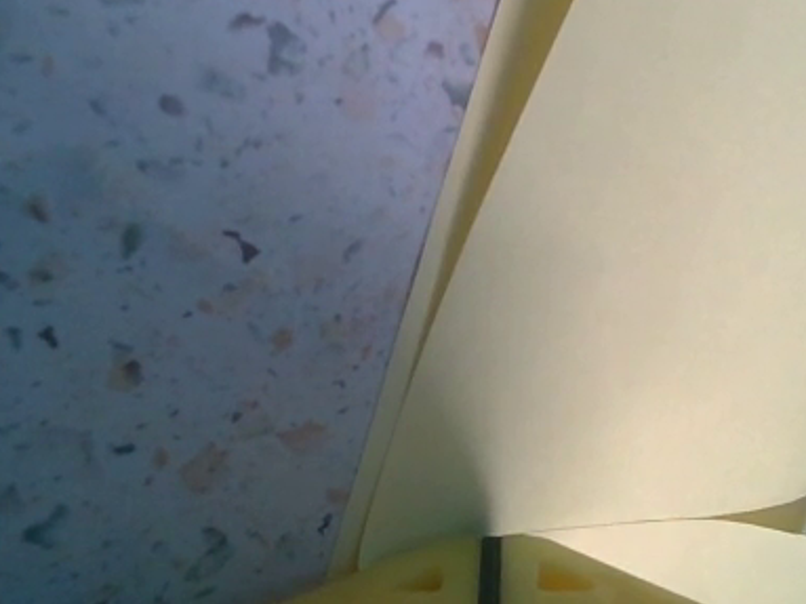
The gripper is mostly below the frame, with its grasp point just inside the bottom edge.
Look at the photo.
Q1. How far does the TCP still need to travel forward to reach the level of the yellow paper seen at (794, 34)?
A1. 3.4 cm.

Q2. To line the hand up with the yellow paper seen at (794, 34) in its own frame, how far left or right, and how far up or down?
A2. Right by 3.6 cm / up by 5.4 cm.

